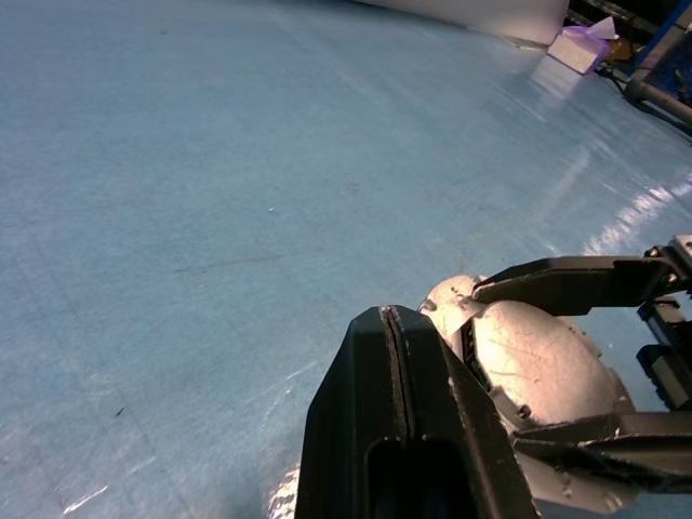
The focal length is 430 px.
Distance from camera to the spot at pixel (30, 431): does it exceed 5 cm? Yes or no?
Yes.
What's the camera depth reading for the spot at pixel (138, 318)?
16.1 cm.
quick q: the spot at pixel (38, 174) farther from cam than the spot at pixel (524, 433)? Yes or no?
Yes.
What's the straight distance from the spot at pixel (524, 433) over to the spot at pixel (394, 276)?
11.8 cm.
